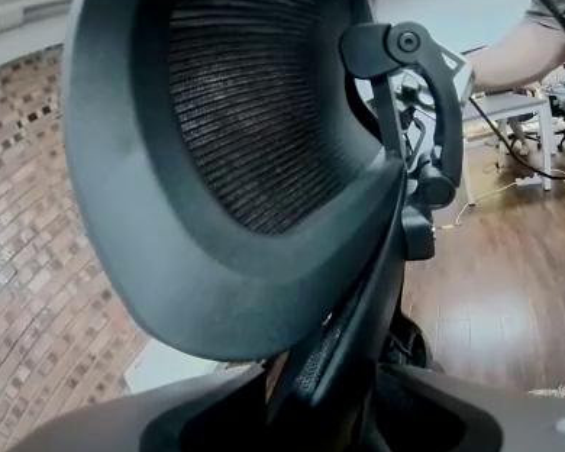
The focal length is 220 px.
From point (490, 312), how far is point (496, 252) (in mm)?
467

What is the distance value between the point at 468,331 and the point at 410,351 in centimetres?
81.1

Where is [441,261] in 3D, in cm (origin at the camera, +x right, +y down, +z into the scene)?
(104.0, 21.1, 119.3)

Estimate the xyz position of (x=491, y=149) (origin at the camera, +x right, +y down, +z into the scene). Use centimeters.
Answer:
(260.1, -110.1, 201.1)

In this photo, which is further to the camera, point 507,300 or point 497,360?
point 507,300

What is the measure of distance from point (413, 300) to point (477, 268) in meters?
0.45

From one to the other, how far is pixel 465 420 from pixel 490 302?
4.117ft

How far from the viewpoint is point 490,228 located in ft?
3.71

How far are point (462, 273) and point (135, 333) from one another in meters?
1.77

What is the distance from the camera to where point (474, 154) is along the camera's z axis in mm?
2167

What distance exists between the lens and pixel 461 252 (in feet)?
3.72

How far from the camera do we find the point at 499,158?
1765mm

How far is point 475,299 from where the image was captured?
82.7cm

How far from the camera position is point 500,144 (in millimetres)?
1882

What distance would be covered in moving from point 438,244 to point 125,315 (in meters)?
1.92

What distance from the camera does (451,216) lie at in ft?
4.87

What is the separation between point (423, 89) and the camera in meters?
0.25

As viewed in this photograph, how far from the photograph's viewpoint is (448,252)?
1210 millimetres

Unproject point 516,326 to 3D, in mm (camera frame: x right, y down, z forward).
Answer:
(1036, 422, 571)
